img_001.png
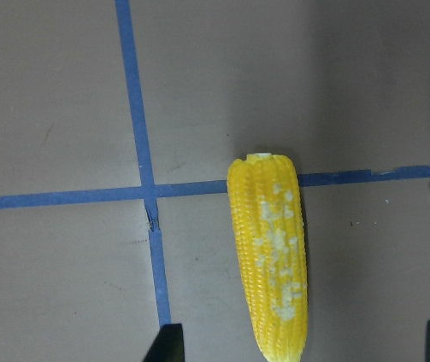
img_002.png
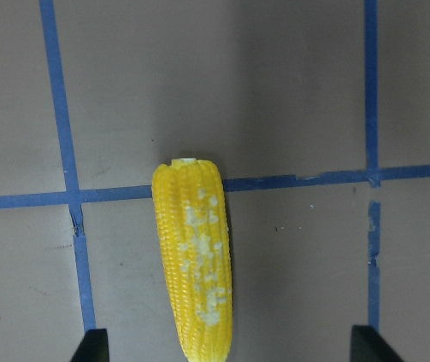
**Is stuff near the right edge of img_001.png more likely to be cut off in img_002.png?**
no

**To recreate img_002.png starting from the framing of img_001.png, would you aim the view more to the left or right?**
right

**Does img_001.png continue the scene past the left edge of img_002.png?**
yes

